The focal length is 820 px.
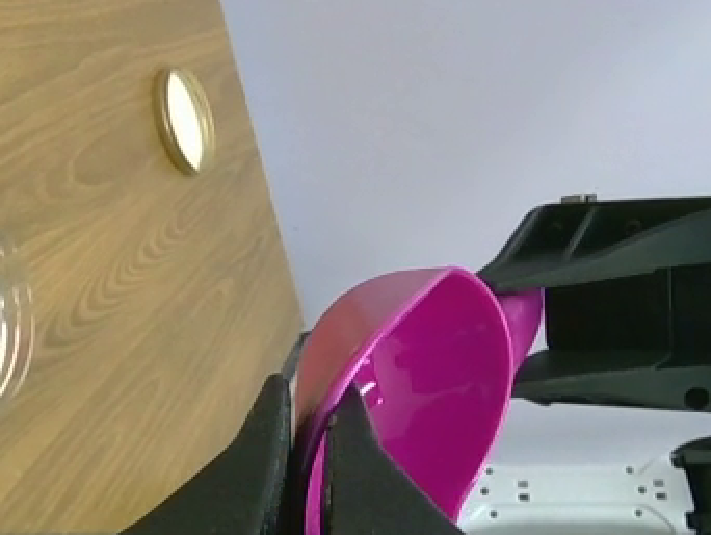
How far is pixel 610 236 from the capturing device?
294mm

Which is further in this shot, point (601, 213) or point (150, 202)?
point (150, 202)

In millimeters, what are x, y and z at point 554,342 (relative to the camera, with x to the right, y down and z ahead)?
(78, 29, 318)

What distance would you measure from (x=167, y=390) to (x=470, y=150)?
432 millimetres

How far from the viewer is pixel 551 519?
601mm

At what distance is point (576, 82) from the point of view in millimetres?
808

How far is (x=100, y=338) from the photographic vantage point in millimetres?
475

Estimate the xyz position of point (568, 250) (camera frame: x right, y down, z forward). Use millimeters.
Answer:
(74, -6, 283)

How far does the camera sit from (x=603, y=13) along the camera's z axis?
2.575ft

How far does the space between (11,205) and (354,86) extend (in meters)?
0.479

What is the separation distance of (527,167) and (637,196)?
116 mm

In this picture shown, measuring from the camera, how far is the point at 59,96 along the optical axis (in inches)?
18.74

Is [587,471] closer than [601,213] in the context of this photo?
No

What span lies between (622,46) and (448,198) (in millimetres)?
225

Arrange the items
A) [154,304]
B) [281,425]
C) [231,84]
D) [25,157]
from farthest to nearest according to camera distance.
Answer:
[231,84], [154,304], [25,157], [281,425]

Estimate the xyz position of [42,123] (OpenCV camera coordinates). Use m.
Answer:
(-0.175, -0.080, 0.454)

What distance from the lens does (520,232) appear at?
31.2 centimetres

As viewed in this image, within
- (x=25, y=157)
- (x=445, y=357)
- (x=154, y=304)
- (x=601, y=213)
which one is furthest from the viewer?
(x=154, y=304)

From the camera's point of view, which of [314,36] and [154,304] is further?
[314,36]

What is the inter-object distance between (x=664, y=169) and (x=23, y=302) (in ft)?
2.123

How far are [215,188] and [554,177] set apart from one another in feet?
1.159

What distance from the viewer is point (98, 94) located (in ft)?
1.714

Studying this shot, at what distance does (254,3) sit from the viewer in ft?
2.678
